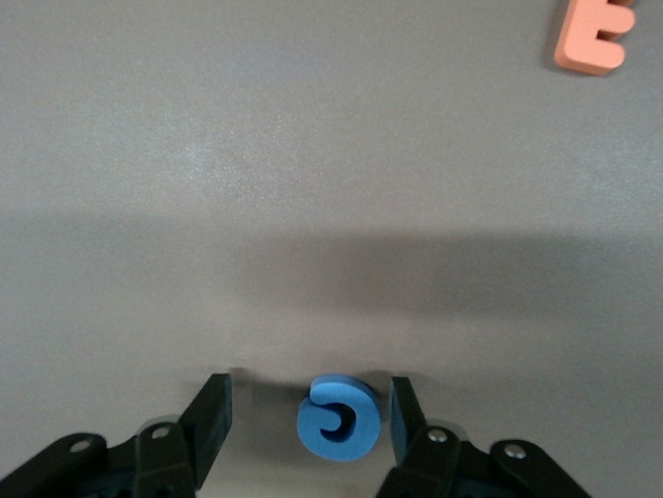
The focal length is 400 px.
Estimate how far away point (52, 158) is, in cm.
15.4
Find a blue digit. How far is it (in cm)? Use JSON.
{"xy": [339, 414], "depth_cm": 15.3}
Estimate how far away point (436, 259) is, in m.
0.15
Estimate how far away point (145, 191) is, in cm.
15.4
